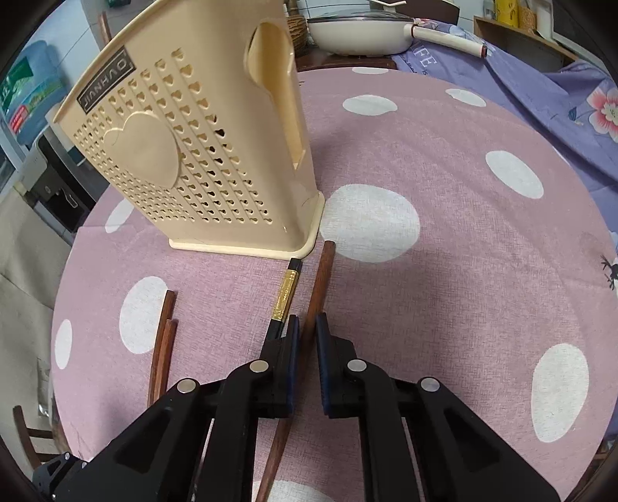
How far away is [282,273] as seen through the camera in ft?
0.496

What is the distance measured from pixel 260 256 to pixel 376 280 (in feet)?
0.256

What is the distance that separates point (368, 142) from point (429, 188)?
80mm

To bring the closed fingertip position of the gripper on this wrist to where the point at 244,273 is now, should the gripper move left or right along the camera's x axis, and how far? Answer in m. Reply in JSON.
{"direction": "left", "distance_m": 0.045}

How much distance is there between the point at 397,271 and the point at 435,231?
4.3 centimetres

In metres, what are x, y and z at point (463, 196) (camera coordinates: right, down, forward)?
(0.122, -0.050, 0.153)

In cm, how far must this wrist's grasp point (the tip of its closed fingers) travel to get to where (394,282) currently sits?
5.5

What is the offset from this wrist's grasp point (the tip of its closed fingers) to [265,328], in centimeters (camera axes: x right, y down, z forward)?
(-2.6, 0.3, 0.4)

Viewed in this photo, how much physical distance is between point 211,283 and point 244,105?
125mm

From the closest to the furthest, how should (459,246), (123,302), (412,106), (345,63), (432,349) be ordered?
(432,349), (459,246), (123,302), (412,106), (345,63)

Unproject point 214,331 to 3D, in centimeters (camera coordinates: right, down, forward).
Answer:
(-6.1, 4.6, 14.0)

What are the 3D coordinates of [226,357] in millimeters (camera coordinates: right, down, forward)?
(-50, 59, 130)

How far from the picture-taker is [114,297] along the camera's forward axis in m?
0.175

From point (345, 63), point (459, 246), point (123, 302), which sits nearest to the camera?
point (459, 246)

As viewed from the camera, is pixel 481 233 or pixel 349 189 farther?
pixel 349 189

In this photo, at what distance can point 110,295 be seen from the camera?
0.178 meters

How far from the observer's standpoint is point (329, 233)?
159mm

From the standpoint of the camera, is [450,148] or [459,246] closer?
[459,246]

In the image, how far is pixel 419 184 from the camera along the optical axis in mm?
166

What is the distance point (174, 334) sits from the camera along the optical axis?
143 mm

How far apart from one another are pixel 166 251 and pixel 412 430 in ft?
0.713

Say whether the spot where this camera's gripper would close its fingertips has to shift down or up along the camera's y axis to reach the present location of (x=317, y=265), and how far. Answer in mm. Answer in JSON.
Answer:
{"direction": "up", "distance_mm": 33}

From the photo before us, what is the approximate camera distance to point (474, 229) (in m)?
0.138

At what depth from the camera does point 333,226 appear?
16.1cm

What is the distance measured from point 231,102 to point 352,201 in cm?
12.1

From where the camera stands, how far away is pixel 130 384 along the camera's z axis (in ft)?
0.418

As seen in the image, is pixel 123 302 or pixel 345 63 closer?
pixel 123 302
